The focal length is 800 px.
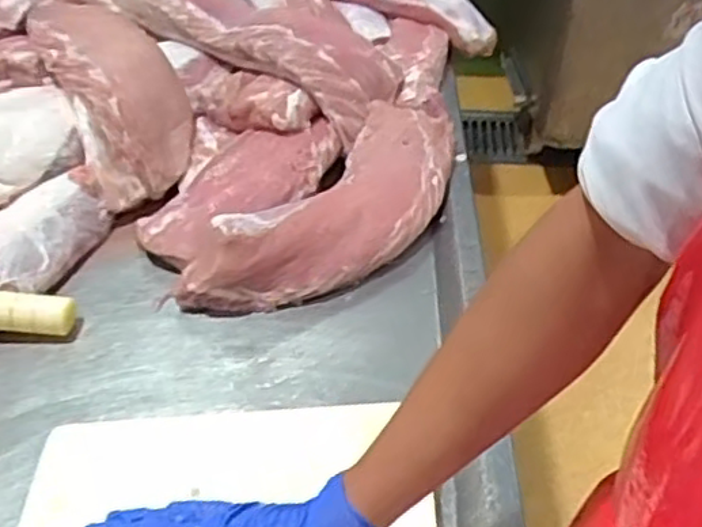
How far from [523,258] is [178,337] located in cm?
44.0

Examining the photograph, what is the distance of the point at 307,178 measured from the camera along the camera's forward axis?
3.002 feet

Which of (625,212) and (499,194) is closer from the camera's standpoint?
(625,212)

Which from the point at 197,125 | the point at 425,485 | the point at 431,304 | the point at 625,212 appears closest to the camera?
the point at 625,212

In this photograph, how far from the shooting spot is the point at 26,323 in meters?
0.79

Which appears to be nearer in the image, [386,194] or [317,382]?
[317,382]

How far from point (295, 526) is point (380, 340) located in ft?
0.97

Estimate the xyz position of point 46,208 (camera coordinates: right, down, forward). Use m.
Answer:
(-0.320, -0.060, 0.895)

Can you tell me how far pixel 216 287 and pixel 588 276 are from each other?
444 millimetres

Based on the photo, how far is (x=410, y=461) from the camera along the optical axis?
0.48 meters

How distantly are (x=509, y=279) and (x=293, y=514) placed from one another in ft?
0.68

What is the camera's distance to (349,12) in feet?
3.84

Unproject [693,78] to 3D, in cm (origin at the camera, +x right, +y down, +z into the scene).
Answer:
(15.3, -8.3, 34.1)

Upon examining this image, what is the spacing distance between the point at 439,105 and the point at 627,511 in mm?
721

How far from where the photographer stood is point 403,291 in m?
0.84

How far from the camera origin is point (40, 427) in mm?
724

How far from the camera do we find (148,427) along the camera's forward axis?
2.310 feet

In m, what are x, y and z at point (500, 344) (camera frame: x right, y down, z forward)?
(0.086, 0.046, 0.459)

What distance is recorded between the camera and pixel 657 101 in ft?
1.19

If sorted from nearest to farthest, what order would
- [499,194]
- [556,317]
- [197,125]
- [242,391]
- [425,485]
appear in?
[556,317]
[425,485]
[242,391]
[197,125]
[499,194]

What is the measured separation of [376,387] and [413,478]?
0.843ft

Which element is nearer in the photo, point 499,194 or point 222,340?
point 222,340

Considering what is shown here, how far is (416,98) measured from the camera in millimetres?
1001
